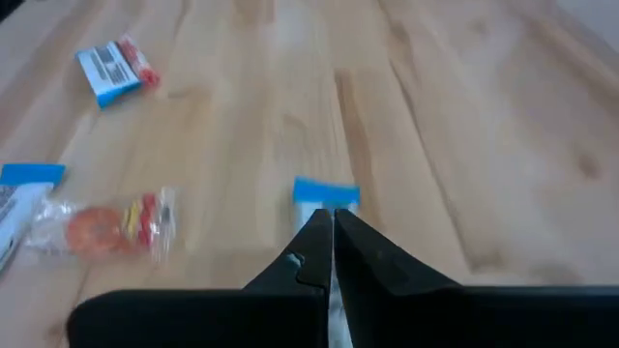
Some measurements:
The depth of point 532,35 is 25 cm.
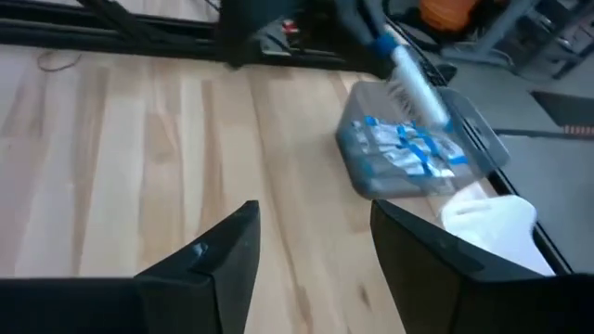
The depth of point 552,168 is 210 cm.
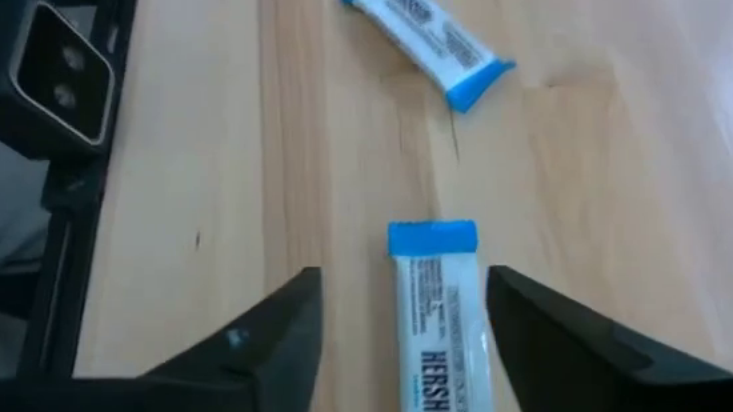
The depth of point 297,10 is 22 cm.
